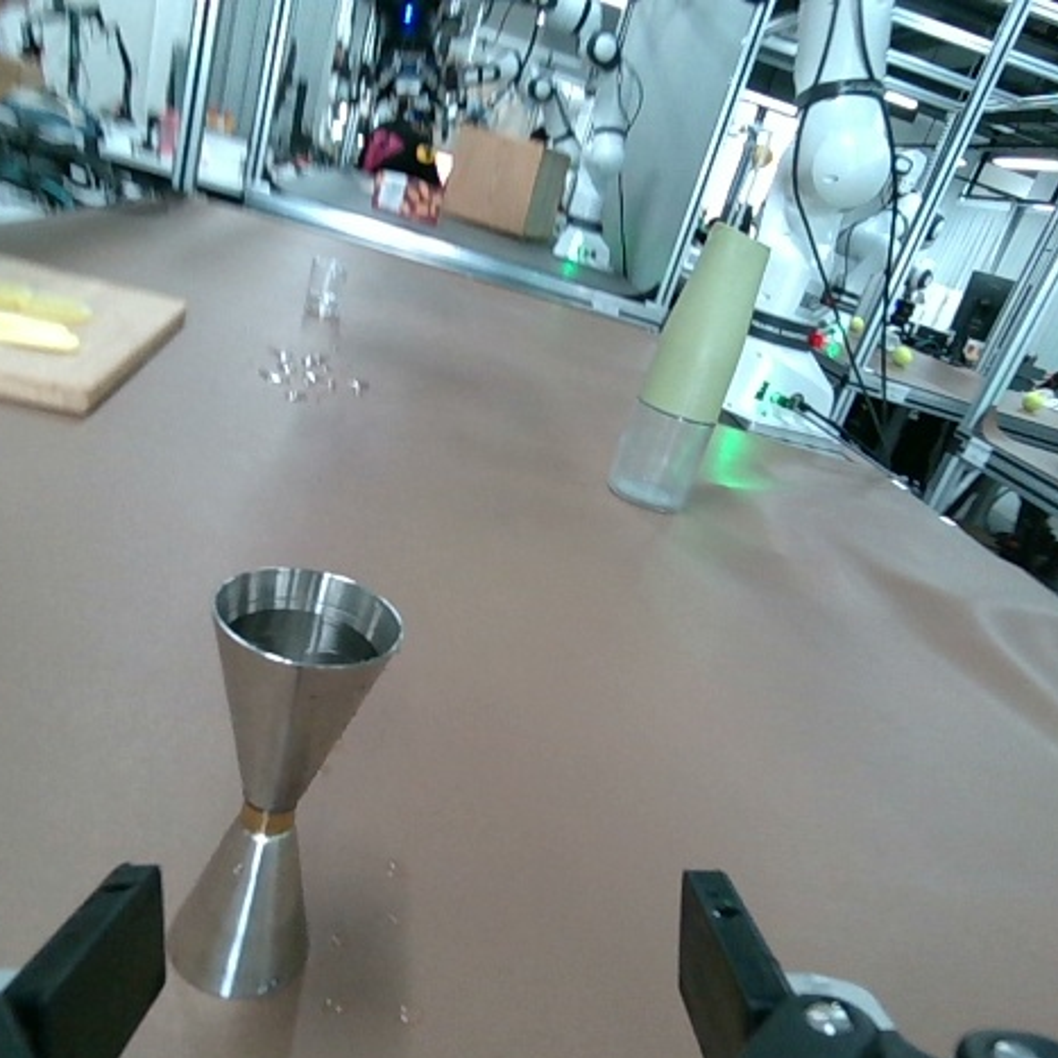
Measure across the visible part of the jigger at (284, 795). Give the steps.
Actual size: about 12.4 cm
Edges: (258, 995), (314, 571)
Apparent size = sqrt((314 - 258)^2 + (995 - 571)^2) = 428 px
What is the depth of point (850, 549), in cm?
82.2
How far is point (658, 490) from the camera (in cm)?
75.3
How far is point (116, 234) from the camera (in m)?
1.22
